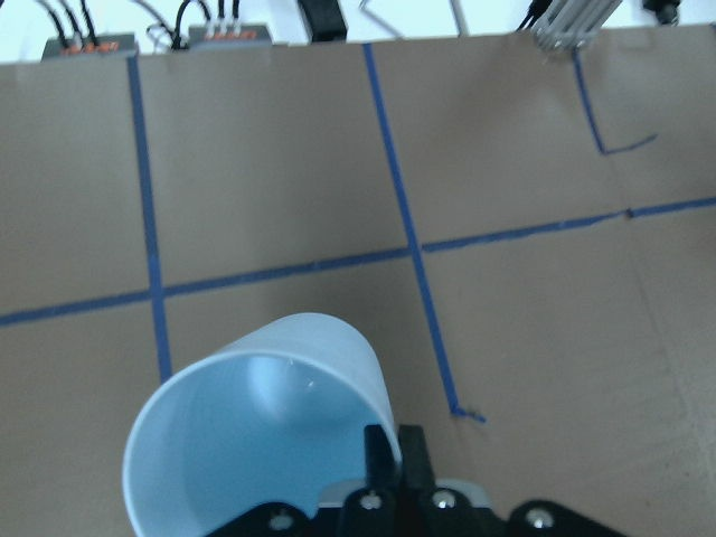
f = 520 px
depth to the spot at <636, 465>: 485 mm.
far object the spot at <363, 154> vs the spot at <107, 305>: The spot at <363, 154>.
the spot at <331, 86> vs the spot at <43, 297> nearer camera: The spot at <43, 297>.
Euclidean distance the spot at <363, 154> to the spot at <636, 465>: 397 mm.
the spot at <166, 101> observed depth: 504 mm.
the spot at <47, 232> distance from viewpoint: 446 mm.
